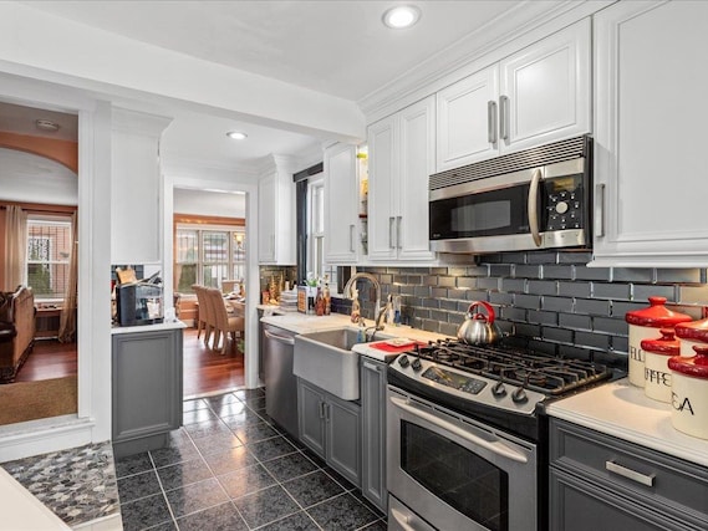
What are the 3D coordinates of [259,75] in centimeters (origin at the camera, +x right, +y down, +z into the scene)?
(-56, -112, 238)

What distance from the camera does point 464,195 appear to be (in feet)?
6.87

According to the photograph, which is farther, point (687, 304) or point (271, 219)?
point (271, 219)

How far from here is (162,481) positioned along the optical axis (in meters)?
2.53

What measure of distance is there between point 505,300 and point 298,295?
2.20 m

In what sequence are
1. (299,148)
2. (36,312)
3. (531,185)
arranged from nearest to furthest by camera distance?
(531,185) < (299,148) < (36,312)

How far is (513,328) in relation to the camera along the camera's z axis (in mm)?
2238

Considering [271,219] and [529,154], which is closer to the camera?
[529,154]

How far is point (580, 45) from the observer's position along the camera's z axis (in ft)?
5.43

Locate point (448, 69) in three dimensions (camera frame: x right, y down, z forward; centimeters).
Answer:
(51, -106, 222)

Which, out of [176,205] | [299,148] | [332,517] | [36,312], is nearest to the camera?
[332,517]

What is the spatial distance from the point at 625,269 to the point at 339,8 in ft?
5.47

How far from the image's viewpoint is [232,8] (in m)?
1.74

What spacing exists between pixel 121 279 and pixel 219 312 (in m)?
3.06

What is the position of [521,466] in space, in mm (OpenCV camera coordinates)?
(582, 702, 1445)

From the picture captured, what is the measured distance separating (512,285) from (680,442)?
116 cm

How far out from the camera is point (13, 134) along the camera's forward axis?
132 inches

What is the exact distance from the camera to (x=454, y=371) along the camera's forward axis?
69.6 inches

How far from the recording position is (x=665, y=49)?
1420 millimetres

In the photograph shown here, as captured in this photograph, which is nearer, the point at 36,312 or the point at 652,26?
the point at 652,26

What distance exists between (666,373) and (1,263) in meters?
8.68

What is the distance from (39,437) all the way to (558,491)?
2.99m

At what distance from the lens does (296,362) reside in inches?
108
